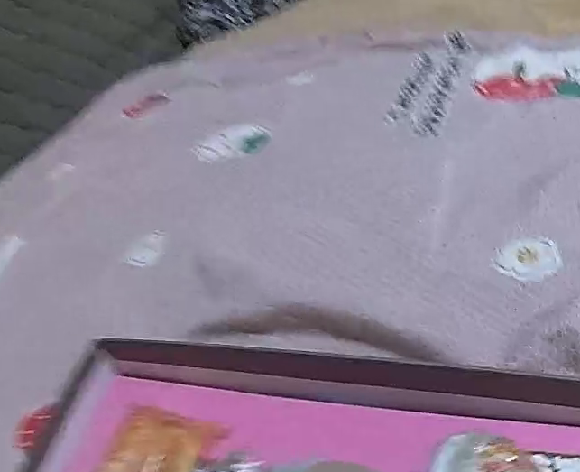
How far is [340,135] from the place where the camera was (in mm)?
472

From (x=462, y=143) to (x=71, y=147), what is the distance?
19.11 inches

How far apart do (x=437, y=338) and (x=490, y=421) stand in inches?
2.11

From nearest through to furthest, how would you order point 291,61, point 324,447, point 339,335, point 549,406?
point 549,406 → point 324,447 → point 339,335 → point 291,61

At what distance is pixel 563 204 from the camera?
1.055ft

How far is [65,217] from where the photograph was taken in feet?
1.706

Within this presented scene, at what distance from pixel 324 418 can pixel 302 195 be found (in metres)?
0.190

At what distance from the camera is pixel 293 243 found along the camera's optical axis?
36.3 centimetres

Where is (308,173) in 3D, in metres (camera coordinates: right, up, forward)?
(0.013, 0.048, 0.433)

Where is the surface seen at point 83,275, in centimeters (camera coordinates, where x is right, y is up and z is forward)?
(-16.8, -2.3, 42.7)

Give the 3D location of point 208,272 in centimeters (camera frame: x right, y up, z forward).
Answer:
(-5.4, -2.2, 36.9)

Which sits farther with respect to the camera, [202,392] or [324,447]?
[202,392]

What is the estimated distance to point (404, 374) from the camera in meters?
0.239

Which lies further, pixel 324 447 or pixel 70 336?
pixel 70 336

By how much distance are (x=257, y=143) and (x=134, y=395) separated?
0.267m

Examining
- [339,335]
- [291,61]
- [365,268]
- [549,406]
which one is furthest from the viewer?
[291,61]

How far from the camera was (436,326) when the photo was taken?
273 mm

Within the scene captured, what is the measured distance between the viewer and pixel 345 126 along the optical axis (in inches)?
19.10

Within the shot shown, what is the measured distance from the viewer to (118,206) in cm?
49.3

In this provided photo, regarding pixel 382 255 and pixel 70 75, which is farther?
pixel 70 75

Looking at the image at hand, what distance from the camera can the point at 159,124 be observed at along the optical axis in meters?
0.627

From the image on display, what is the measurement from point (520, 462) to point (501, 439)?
1.3 centimetres

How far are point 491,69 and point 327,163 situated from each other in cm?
22.5
